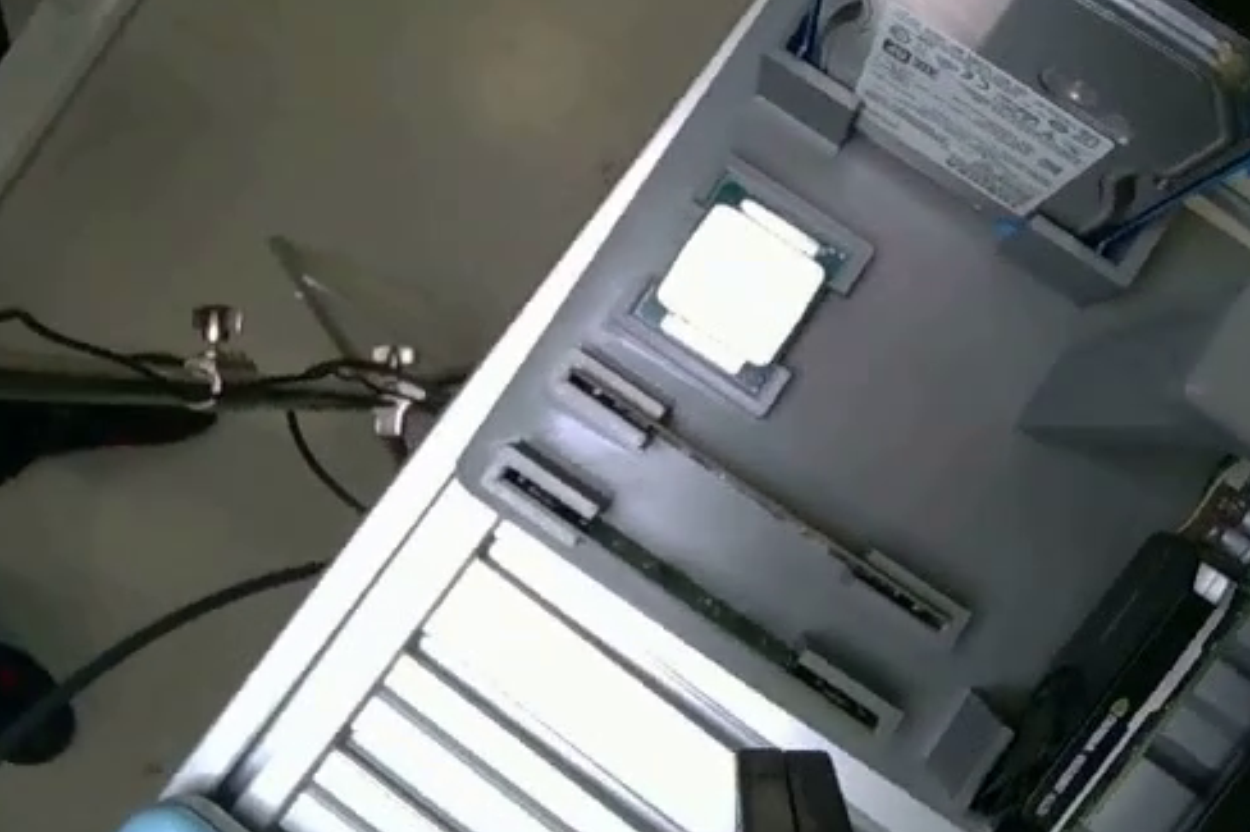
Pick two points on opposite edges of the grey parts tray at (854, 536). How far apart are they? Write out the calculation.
True size ≈ 16.6 cm
Opposite edges: (710, 655), (995, 230)
Size in pixels = sqrt((995 - 710)^2 + (655 - 230)^2) = 512 px
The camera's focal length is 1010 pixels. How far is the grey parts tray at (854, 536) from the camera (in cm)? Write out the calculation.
Distance from the camera = focal length * true size / size in pixels = 1010 * 16.6 / 512 = 32.7 cm
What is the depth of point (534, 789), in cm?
32.9
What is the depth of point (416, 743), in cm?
33.2
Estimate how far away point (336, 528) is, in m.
1.149
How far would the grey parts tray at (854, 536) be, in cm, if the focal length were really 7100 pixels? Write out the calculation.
Distance from the camera = focal length * true size / size in pixels = 7100 * 16.6 / 512 = 230.2 cm
